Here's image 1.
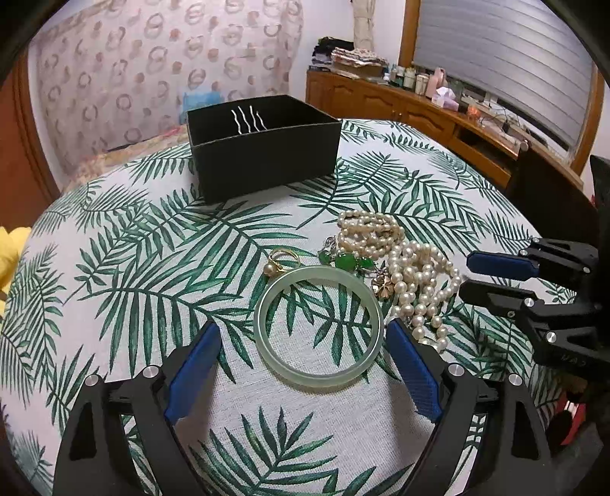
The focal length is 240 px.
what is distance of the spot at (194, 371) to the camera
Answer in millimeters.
79 mm

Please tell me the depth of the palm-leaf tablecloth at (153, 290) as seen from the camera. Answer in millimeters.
131 mm

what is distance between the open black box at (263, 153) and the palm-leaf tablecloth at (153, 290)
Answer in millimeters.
130 mm

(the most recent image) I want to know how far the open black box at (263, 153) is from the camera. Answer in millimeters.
170 mm

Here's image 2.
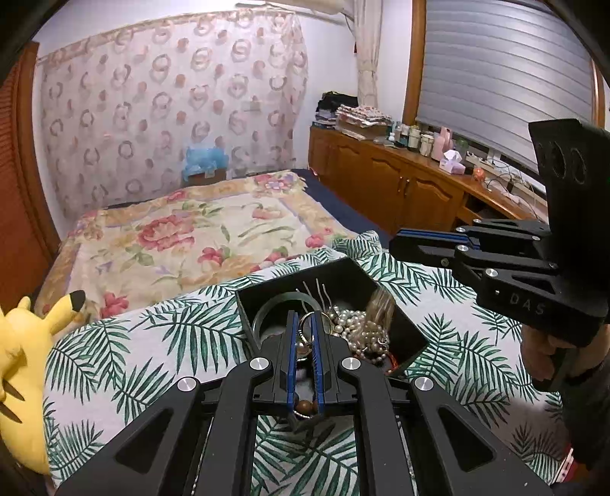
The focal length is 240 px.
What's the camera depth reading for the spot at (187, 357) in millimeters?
200 mm

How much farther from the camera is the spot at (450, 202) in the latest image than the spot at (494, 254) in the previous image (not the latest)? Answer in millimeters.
923 mm

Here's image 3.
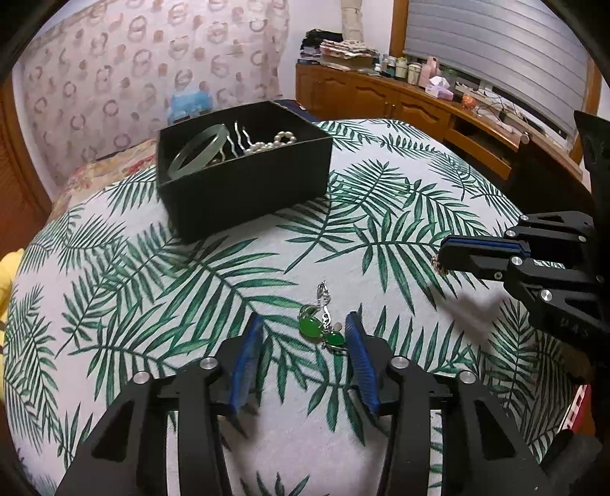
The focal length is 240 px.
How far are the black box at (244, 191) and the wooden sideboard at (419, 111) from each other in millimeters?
1282 mm

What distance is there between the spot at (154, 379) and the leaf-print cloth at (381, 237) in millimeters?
170 mm

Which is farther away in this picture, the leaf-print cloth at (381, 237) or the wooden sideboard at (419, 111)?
The wooden sideboard

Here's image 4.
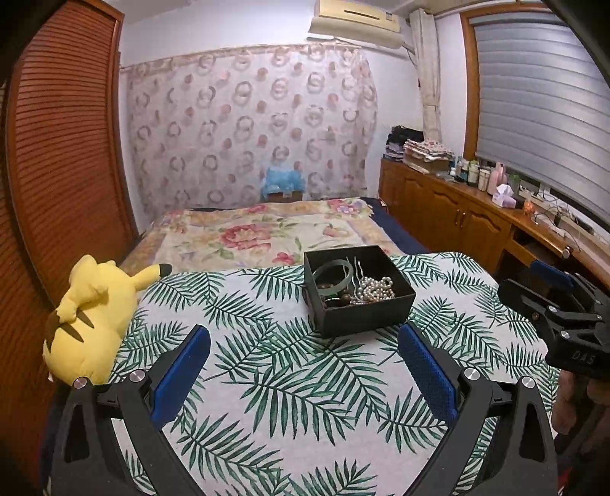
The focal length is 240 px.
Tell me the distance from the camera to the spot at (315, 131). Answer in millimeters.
1890 mm

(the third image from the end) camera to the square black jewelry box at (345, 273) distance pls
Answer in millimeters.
254 mm

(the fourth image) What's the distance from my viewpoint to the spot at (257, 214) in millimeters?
1372 mm

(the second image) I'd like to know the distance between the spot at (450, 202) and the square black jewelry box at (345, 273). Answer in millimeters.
1131 mm

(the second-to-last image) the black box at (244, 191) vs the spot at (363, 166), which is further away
The spot at (363, 166)

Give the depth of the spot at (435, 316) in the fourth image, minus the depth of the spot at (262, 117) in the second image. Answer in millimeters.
-1362 mm

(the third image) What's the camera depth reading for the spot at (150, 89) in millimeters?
1146 mm

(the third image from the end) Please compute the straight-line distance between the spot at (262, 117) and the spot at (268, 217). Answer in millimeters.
1233 mm

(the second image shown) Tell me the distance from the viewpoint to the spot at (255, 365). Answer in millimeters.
77 mm

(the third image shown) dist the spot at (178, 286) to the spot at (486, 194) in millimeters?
354 mm

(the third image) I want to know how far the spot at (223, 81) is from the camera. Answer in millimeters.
1432 mm

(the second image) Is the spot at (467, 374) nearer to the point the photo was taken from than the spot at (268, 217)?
Yes

